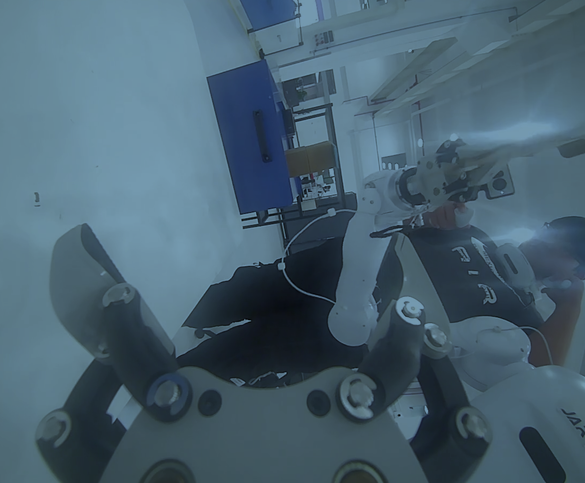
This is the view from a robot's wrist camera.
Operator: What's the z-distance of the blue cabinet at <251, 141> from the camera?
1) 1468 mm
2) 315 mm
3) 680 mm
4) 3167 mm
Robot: 3) 680 mm
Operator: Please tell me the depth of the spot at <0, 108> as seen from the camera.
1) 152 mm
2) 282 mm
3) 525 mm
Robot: 1) 152 mm
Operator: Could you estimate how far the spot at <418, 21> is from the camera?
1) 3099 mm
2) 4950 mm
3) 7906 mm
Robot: 2) 4950 mm
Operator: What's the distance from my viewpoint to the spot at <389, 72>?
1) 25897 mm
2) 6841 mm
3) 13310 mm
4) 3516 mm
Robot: 2) 6841 mm
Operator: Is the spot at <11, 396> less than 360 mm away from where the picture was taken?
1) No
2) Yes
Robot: 2) Yes
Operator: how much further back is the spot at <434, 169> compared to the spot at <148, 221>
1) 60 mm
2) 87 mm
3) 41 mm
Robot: 1) 60 mm
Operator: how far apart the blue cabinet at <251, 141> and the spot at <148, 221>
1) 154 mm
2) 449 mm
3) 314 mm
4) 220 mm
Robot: 2) 449 mm
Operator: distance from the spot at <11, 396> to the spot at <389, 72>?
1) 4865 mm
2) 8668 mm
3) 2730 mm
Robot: 2) 8668 mm
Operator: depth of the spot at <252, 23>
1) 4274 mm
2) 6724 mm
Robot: 1) 4274 mm
